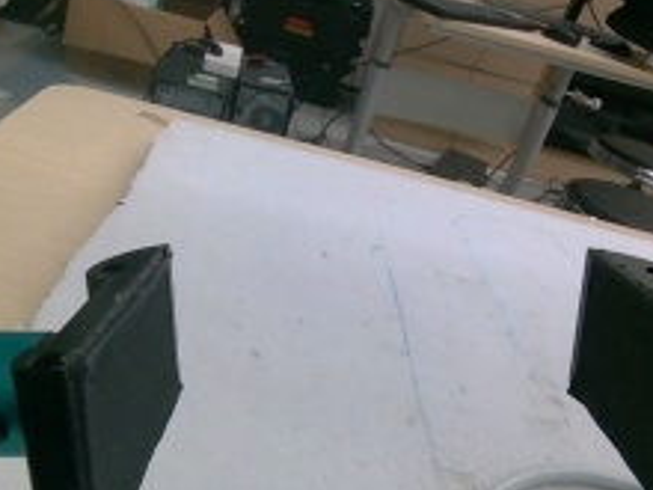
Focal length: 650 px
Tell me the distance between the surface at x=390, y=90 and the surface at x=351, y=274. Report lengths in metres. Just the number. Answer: 2.538
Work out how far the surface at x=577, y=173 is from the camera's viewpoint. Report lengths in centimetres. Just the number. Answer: 262.7
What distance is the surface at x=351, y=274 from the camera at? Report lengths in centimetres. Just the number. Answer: 30.8
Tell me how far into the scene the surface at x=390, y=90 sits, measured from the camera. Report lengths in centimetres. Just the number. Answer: 274.4
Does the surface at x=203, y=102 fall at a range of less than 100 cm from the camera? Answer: no
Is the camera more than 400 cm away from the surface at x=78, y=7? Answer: no
